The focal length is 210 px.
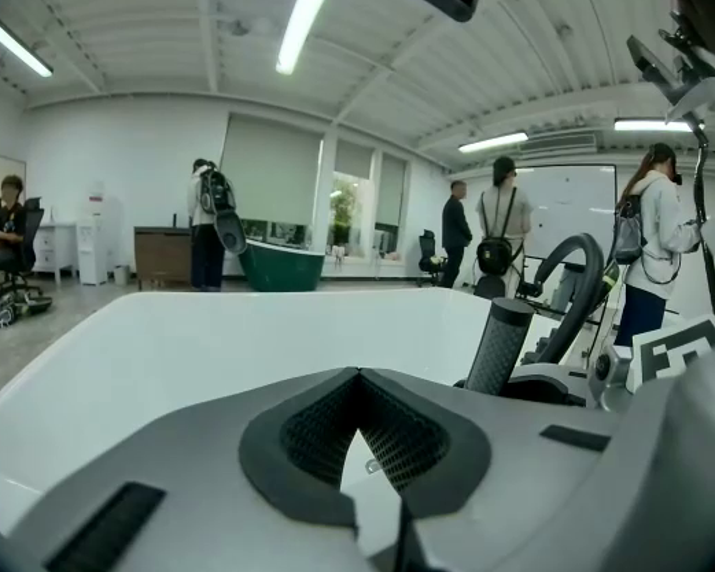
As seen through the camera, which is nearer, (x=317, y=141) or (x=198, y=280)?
(x=198, y=280)

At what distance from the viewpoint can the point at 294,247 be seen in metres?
3.382

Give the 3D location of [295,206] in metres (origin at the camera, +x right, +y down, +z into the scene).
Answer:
(-1.020, -1.303, 3.172)

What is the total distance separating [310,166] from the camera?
306.8 centimetres

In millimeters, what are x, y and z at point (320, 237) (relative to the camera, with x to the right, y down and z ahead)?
(-631, -814, 3419)

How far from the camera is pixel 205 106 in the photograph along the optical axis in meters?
1.947

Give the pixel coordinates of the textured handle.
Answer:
(502,349)

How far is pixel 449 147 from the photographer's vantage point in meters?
3.408

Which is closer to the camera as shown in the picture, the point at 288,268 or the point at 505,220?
the point at 505,220

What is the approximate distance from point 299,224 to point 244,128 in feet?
5.840

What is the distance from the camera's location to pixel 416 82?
6.139ft

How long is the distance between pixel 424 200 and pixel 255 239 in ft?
11.454

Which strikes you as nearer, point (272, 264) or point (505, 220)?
point (505, 220)

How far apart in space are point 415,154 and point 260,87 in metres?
3.166

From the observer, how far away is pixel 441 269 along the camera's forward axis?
12.747 feet

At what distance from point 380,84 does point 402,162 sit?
6.266 ft

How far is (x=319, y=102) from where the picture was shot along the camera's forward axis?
2478 mm

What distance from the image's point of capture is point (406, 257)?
4333 mm
